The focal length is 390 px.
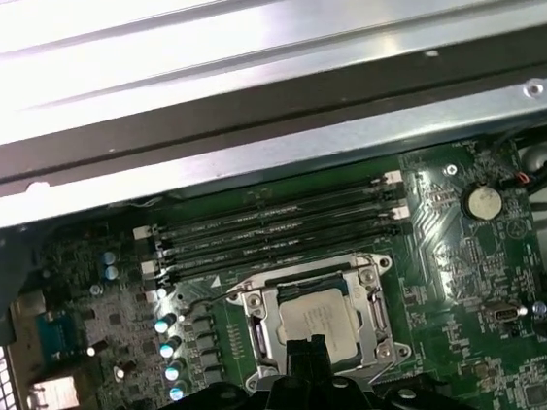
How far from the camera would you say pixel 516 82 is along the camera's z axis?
0.275 feet

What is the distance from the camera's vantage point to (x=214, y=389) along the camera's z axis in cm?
10.9

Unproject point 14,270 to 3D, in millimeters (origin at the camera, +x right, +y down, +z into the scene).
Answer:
(-122, 31, 183)

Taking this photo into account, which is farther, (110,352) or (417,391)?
(110,352)

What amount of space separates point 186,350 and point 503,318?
7.44 inches

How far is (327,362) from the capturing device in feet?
0.422

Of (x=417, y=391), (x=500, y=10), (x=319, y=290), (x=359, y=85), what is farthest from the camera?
(x=500, y=10)

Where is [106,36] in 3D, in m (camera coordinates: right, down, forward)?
(-0.114, -0.115, 0.264)

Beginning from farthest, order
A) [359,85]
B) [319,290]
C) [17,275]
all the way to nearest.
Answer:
[319,290], [17,275], [359,85]

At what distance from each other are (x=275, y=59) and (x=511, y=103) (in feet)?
0.662

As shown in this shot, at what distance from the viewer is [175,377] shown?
0.750 ft

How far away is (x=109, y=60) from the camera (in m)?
0.265

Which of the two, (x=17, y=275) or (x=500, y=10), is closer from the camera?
(x=17, y=275)

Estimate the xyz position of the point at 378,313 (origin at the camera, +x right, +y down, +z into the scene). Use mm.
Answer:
(62, 64, 226)

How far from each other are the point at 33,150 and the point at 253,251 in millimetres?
158

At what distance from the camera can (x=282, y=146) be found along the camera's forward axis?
86mm

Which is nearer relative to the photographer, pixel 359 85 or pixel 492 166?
pixel 359 85

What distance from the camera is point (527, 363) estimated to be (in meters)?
0.230

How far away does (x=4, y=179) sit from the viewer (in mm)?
89

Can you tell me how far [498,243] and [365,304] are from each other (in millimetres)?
91

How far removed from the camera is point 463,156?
0.232 metres

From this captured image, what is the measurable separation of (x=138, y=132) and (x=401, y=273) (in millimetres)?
191

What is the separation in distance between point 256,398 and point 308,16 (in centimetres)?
24.1
